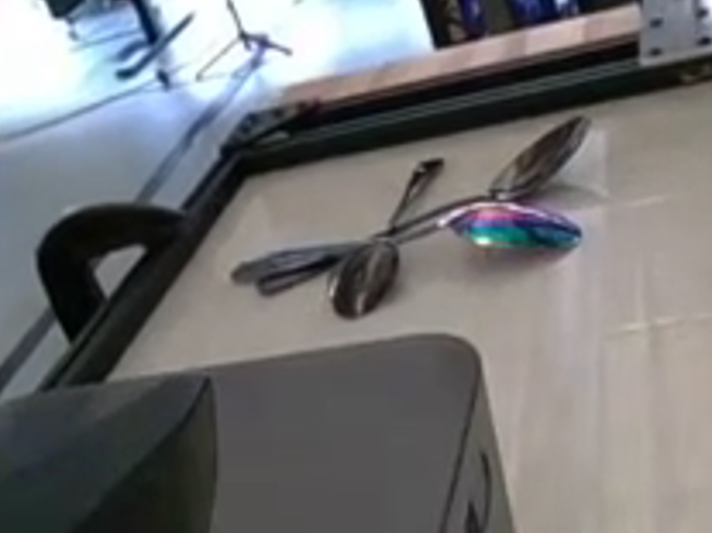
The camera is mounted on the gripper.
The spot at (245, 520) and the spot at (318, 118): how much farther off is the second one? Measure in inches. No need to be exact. 20
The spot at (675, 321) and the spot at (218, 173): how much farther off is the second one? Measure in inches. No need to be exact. 12
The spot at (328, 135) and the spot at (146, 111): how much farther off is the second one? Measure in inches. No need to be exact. 114
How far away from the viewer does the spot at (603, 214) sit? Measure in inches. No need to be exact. 22
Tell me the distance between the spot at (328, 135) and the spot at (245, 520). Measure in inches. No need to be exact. 19
